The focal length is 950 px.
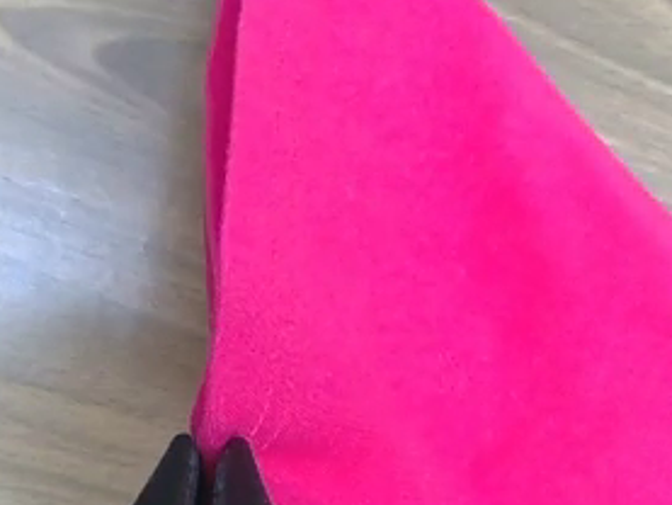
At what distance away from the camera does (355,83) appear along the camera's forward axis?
0.838 feet

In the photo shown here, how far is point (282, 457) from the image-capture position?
9.27 inches

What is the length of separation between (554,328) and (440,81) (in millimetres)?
71

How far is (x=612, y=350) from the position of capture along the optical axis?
25.3 cm

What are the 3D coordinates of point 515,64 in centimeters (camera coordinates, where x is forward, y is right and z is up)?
(25.9, 4.6, 4.9)

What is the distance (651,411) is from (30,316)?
16.3 centimetres

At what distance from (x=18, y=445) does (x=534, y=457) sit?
13.4cm

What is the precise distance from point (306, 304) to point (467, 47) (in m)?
0.080

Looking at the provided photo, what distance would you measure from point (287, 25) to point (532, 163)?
2.88 inches

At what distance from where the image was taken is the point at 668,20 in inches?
11.73

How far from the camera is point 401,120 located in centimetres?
25.6

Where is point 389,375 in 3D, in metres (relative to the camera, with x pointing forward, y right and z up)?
(0.245, 0.013, -0.032)

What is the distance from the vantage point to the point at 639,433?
251mm

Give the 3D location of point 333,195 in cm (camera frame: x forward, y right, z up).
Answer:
(25.0, -0.1, 1.4)

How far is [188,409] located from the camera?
247 mm

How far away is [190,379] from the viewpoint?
0.813 ft

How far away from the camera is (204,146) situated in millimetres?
253

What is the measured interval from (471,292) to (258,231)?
5.8 centimetres
